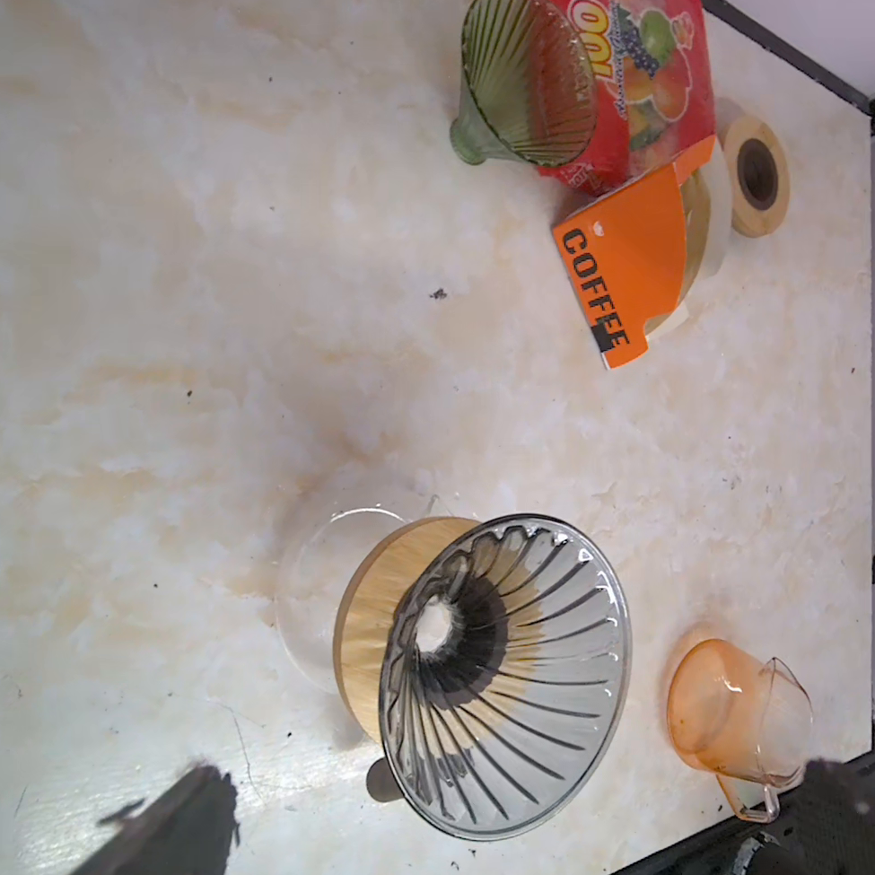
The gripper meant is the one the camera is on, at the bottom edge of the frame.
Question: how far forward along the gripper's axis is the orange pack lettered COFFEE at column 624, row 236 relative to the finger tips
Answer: Approx. 14.5 in.

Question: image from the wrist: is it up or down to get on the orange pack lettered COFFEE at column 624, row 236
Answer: I'd say up.

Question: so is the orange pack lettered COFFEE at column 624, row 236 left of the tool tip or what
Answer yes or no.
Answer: No

